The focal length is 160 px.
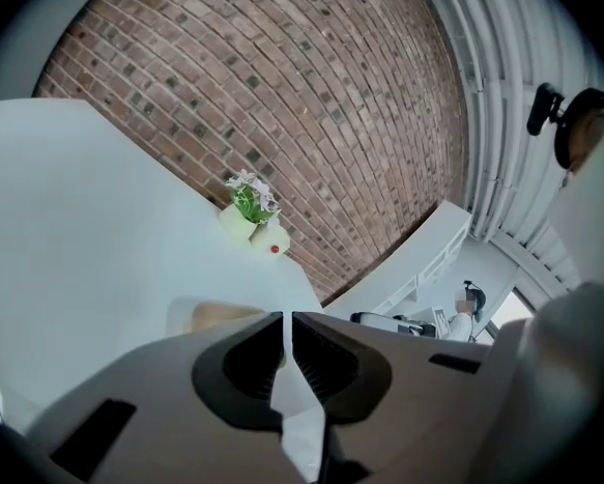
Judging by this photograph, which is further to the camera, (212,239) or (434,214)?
(434,214)

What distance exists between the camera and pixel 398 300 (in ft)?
3.536

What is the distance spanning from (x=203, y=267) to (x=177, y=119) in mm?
446

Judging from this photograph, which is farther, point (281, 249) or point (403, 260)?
point (403, 260)

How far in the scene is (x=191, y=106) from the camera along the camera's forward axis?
300mm

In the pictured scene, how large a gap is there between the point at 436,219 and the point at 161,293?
144.6 centimetres

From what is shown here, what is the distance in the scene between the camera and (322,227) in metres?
0.764

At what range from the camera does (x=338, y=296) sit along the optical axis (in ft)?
4.189

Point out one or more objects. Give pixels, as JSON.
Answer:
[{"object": "container", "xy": [213, 316]}]

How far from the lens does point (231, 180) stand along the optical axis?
413 mm

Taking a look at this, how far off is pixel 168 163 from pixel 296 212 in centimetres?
51.5

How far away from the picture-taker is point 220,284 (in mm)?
306

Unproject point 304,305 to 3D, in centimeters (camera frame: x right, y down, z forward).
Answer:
(0.9, 23.1, 55.1)

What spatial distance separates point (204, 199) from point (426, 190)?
129.2 centimetres

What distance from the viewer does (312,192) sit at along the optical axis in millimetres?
628

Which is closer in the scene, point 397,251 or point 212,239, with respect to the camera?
point 212,239

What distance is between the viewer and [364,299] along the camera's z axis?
1.030 meters

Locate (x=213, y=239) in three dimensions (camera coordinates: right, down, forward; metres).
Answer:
(-0.234, -0.004, 0.381)
